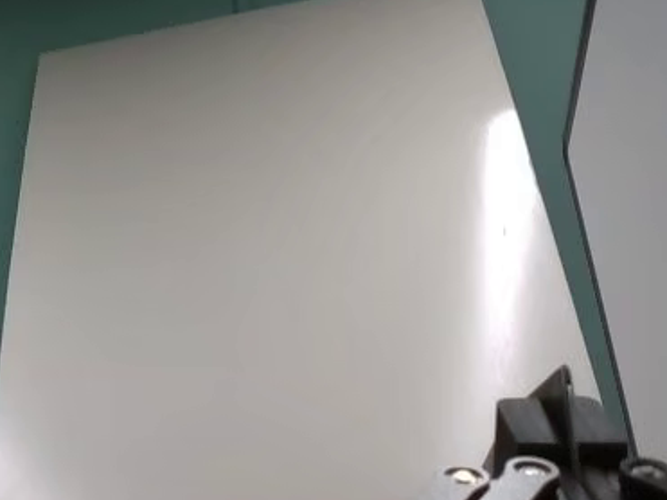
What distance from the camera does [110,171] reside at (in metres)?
1.788

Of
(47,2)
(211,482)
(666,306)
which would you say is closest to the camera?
(666,306)

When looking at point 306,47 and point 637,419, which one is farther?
point 306,47

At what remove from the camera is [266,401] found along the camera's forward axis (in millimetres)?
1495

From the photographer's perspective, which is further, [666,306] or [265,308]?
[265,308]

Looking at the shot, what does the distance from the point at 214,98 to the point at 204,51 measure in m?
0.121

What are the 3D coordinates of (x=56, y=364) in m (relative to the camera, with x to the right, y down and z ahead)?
(-0.406, 0.167, 1.577)

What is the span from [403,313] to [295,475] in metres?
0.282

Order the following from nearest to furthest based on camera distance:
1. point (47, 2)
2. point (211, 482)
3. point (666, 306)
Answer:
point (666, 306)
point (211, 482)
point (47, 2)

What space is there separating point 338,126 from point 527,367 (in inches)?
20.85

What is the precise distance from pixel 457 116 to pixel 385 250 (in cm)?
28.1

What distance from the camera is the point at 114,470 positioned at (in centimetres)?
146.5

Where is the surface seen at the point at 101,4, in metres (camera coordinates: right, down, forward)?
(-0.442, -0.468, 2.058)

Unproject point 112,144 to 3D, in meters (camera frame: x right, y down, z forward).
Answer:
(-0.374, -0.178, 1.824)

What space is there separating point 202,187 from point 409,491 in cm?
61.5

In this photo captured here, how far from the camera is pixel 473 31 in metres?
1.856

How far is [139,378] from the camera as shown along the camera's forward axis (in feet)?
5.068

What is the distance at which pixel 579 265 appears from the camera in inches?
66.84

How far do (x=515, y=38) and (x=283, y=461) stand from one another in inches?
34.77

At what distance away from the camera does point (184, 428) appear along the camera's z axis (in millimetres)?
1487

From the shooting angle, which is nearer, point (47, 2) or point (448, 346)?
point (448, 346)

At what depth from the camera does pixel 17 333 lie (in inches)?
63.78

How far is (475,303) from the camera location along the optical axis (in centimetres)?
154.4
